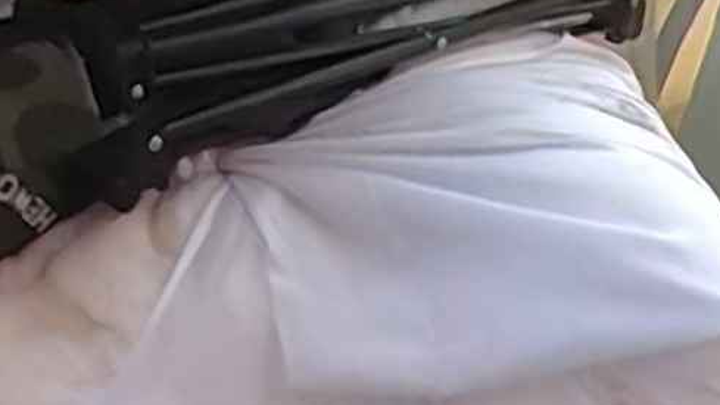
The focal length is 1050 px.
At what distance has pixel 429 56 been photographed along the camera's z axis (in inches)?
25.63

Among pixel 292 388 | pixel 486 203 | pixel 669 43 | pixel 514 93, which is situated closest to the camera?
pixel 292 388

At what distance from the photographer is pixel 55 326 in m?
0.51

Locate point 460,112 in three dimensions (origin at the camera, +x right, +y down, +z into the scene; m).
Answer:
(0.059, -0.053, 0.619)

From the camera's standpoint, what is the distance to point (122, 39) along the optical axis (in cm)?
49.7

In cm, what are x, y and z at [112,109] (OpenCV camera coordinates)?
(-12.0, -4.5, 50.5)

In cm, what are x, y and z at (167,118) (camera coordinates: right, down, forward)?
(-10.2, -4.4, 55.3)

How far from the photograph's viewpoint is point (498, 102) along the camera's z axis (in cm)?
61.4

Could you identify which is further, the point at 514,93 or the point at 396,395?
the point at 514,93

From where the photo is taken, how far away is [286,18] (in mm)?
616

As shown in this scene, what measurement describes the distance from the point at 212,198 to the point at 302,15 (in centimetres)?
13.5

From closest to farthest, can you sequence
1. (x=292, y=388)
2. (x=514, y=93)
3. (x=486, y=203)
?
(x=292, y=388), (x=486, y=203), (x=514, y=93)

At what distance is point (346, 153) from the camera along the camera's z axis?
599mm

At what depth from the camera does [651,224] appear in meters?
0.55

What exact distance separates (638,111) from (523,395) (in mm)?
239

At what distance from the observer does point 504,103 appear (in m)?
0.61

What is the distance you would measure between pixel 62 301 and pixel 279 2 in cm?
22.2

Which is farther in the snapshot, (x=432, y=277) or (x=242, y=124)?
(x=242, y=124)

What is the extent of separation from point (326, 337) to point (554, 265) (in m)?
0.12

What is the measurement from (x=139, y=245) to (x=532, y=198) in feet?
0.68

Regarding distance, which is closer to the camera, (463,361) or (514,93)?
(463,361)

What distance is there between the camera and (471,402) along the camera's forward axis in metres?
0.55

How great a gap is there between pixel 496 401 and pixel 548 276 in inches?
2.80
